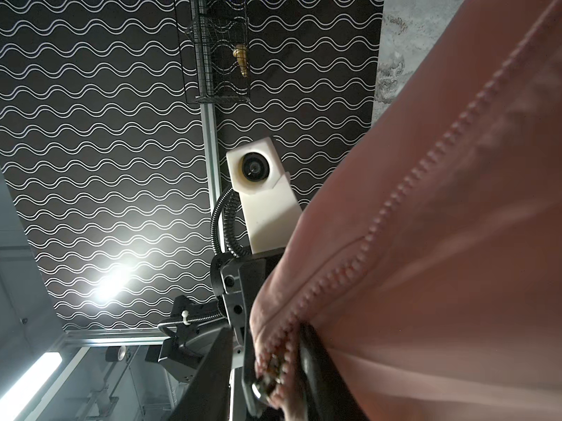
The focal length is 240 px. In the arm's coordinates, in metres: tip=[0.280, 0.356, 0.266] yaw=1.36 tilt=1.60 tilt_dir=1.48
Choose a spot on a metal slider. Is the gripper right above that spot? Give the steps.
Metal slider: pixel (264, 386)
Where the gripper would land: (263, 339)
Gap right in the picture ≈ -0.013 m
Gap up in the picture ≈ 0.007 m, ignoring height (the point only appears below the landing spot because of the viewpoint)
Picture right, in the arm's axes = (cos(yaw), sin(yaw)) = (cos(1.36), sin(1.36)) = (0.209, 0.978)
Picture up, in the arm's axes = (-sin(yaw), cos(yaw)) = (-0.978, 0.209)
Move = gap right × picture right + gap up × picture up = -0.013 × (0.209, 0.978) + 0.007 × (-0.978, 0.209) = (-0.010, -0.011) m
New position = tip + move = (0.280, 0.356) + (-0.010, -0.011) = (0.270, 0.345) m
Length of the move = √((-0.010)² + (-0.011)²) = 0.015 m
Lined up (within 0.02 m)? 0.015 < 0.02, so yes
